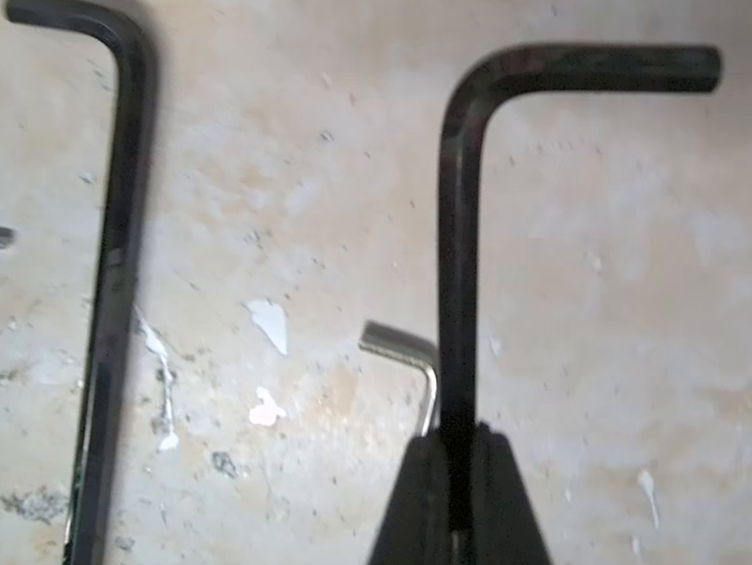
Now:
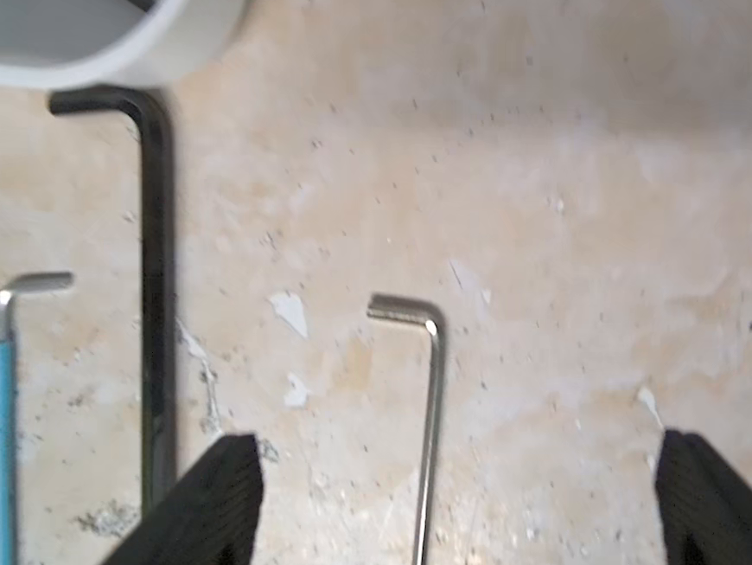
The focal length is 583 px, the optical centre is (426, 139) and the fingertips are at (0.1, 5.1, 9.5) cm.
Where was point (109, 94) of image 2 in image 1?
[81, 13]
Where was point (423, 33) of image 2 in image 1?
[477, 29]
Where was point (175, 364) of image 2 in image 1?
[127, 356]
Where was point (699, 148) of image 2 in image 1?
out of view
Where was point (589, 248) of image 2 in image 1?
[620, 316]
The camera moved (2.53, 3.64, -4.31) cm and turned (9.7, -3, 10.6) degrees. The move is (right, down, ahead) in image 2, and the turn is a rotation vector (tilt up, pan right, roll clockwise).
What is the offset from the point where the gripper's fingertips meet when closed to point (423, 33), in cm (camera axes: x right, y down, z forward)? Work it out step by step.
Match in image 1: (477, 29)
Lens distortion: small
Without the rotation = (477, 29) rotated by (-9.7, 3, -10.6) degrees = (495, 118)
Shift in y = 118 − 33 = 85 px
Pixels from centre = 118 − 139 = -21 px
Depth = (focal length × move down − pixels from centre × move ahead) / shift = (583 × 3.64 − (-21) × (-4.31)) / 85 = (2122.12 − 90.51) / 85 = 2031.61 / 85 = 23.9 cm
Right of the camera ≈ -0.1 cm
Down from the camera ≈ -4.1 cm
From the fingertips = (right, down, depth) − fingertips = (-0.1, -4.1, 23.9) − (0.1, 5.1, 9.5) = (-0.2, -9.2, 14.4) cm
Between the fingers? no
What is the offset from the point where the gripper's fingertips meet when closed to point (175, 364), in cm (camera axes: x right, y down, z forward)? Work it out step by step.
Match in image 1: (127, 356)
Lens distortion: small
Without the rotation = (127, 356) rotated by (-9.7, 3, -10.6) degrees = (196, 524)
Shift in y = 524 − 364 = 160 px
Pixels from centre = 524 − 139 = 385 px
Depth = (focal length × move down − pixels from centre × move ahead) / shift = (583 × 3.64 − 385 × (-4.31)) / 160 = (2122.12 − (-1659.35)) / 160 = 3781.47 / 160 = 23.6 cm
Right of the camera ≈ -10.2 cm
Down from the camera ≈ 8.5 cm
From the fingertips = (right, down, depth) − fingertips = (-10.2, 8.5, 23.6) − (0.1, 5.1, 9.5) = (-10.3, 3.4, 14.1) cm
Between the fingers? no
